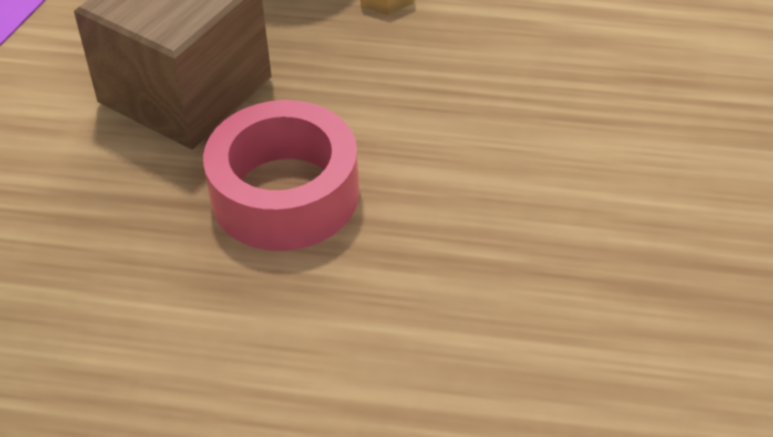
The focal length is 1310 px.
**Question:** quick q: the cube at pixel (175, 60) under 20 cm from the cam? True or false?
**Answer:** false

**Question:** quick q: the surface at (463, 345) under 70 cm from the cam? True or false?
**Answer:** true

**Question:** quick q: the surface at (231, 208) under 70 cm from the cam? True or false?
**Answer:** true

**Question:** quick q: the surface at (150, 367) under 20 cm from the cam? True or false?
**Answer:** false

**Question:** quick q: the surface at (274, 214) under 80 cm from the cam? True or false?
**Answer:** true

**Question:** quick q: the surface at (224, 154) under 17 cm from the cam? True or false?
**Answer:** false

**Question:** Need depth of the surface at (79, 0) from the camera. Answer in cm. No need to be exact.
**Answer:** 48

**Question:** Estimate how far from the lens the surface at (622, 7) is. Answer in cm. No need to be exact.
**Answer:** 47

